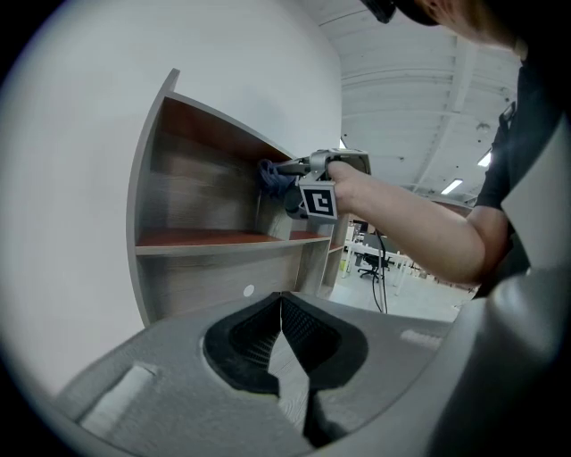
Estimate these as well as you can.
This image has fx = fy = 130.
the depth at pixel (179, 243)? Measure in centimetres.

About 17.8 cm

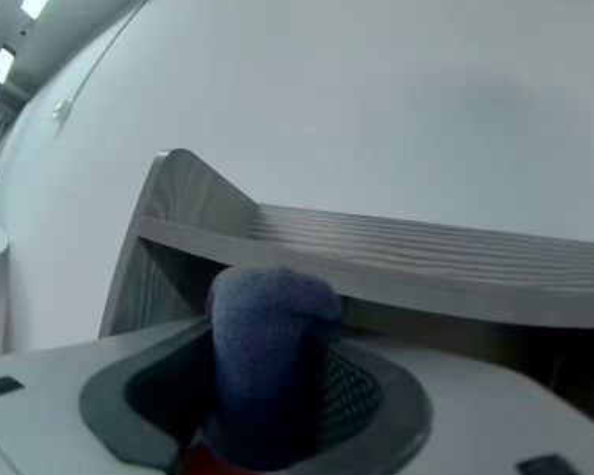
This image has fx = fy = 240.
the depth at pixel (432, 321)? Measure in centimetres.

About 18.3 cm

